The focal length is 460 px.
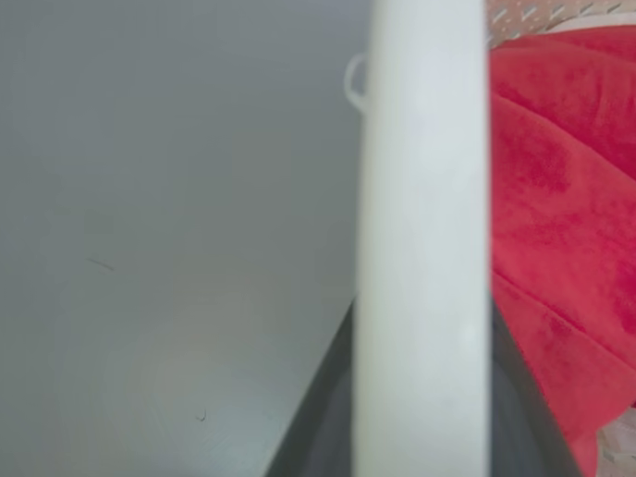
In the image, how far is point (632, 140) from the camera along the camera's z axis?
0.118 metres

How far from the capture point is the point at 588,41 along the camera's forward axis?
0.433 ft

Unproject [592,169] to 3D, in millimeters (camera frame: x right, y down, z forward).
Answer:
(73, -19, 110)

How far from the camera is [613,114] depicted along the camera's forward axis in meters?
0.117

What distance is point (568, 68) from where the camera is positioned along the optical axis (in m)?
0.121

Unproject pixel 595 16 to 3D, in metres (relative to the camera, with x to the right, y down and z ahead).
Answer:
(0.098, -0.080, 0.144)

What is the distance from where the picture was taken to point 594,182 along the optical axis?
0.109 metres

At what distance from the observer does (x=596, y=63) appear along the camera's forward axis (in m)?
0.118

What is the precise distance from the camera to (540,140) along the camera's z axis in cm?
11.3

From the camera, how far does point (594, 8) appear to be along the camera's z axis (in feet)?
0.472

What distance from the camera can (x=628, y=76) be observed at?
0.116 m
